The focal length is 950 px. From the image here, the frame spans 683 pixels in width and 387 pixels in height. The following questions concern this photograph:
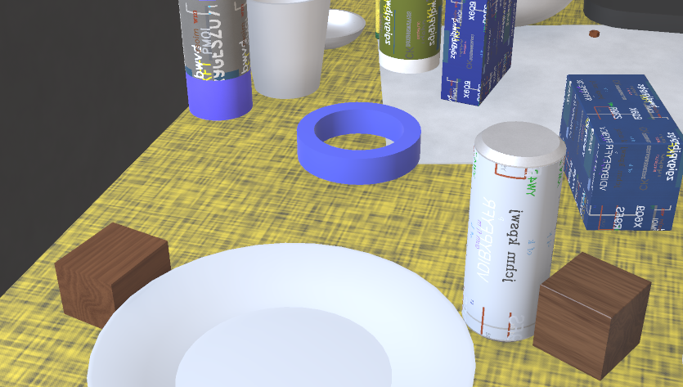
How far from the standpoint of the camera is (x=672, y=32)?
1.051 meters

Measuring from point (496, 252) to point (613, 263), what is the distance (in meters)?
0.150

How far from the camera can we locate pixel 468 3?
849 millimetres

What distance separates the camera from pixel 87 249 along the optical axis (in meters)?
0.624

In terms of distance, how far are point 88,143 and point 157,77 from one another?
21.3cm

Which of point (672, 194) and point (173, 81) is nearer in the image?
point (672, 194)

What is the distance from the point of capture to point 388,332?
0.602m

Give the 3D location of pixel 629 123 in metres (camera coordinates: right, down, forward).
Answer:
(0.211, -0.051, 0.697)

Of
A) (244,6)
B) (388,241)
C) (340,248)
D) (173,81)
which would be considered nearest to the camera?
(340,248)

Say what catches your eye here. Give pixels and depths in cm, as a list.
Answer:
- box (621,153): 67.6 cm
- block (109,272): 60.1 cm
- can (510,227): 55.5 cm

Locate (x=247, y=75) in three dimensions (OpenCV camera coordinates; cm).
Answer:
(-8.6, -10.8, 87.4)

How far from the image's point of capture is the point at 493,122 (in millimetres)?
865

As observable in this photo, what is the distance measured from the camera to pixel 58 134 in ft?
3.974

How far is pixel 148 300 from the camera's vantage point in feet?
2.004

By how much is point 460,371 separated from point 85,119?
853mm

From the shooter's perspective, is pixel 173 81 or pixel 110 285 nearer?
pixel 110 285

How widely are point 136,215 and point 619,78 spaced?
1.311ft

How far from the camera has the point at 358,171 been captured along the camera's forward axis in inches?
30.08
